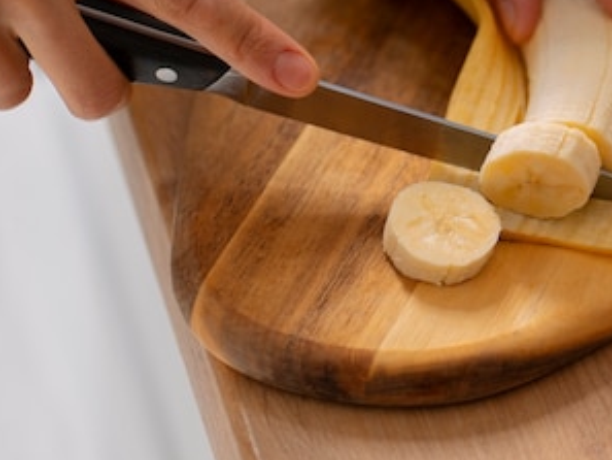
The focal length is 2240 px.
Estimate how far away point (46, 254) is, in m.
0.875
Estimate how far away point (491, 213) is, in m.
0.598
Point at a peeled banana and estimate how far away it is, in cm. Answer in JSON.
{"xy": [489, 77], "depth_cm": 63.7}
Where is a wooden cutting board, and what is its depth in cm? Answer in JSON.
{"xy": [528, 298], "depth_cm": 58.6}
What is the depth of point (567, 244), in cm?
59.8
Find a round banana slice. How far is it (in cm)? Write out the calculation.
Location: (540, 170)
Edges: (481, 176), (600, 161)
Apparent size = sqrt((600 - 481)^2 + (176 - 161)^2) = 120 px
Physical size: about 3.2 cm
Depth = focal length * physical size / apparent size = 2240 * 3.2 / 120 = 59.7 cm
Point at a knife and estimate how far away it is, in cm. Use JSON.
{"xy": [320, 106], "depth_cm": 60.7}
